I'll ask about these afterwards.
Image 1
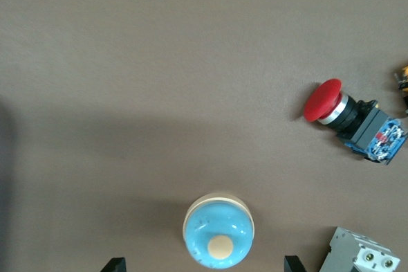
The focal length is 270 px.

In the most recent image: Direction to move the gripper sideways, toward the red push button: right.
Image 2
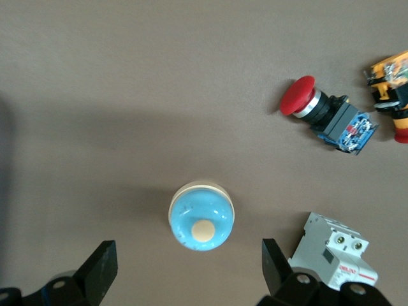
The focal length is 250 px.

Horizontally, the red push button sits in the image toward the right.
